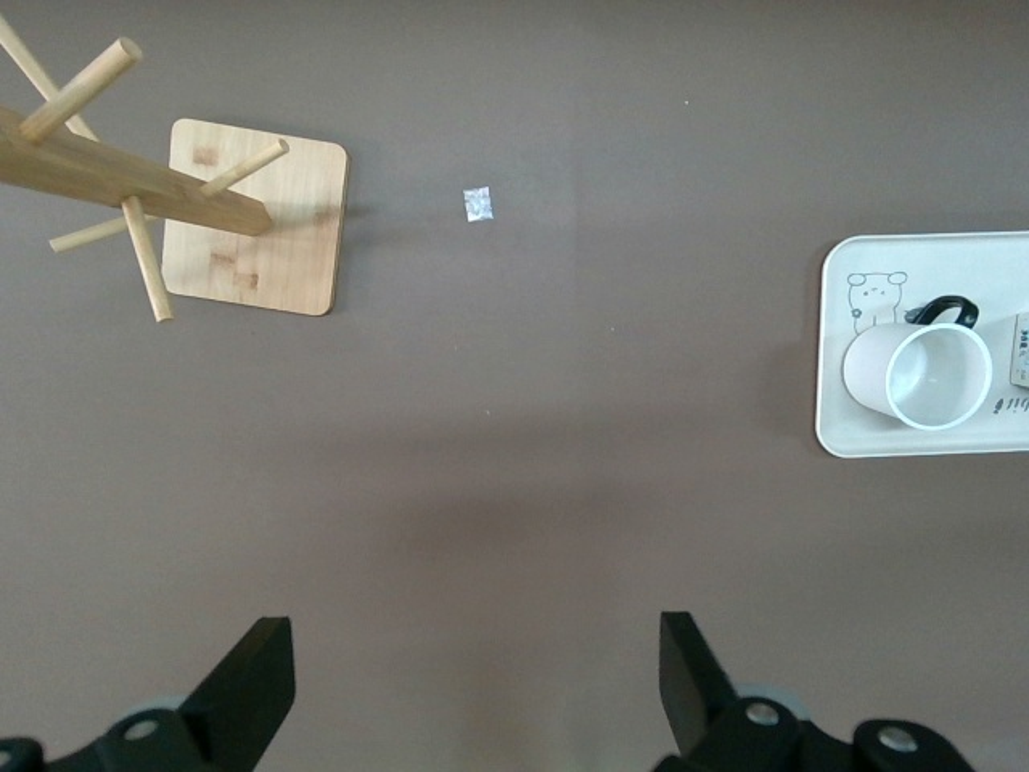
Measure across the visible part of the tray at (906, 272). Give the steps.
Real size ≈ 22.0 cm
Opposite edges: (922, 235), (922, 454)
Size in the image = 454 - 235 = 219 px
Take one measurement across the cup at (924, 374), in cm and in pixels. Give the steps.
Real size ≈ 10.1 cm
Opposite edges: (902, 324), (948, 429)
Size in the image = √((948 - 902)² + (429 - 324)²) = 115 px
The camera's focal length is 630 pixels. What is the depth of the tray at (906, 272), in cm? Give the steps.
Depth = focal length · real size / size in the image = 630 · 22.0 / 219 = 63.3 cm
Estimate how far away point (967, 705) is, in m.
0.69
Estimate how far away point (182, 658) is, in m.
0.66
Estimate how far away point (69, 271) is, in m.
0.59
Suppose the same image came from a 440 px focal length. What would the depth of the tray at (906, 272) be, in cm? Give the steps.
Depth = focal length · real size / size in the image = 440 · 22.0 / 219 = 44.2 cm
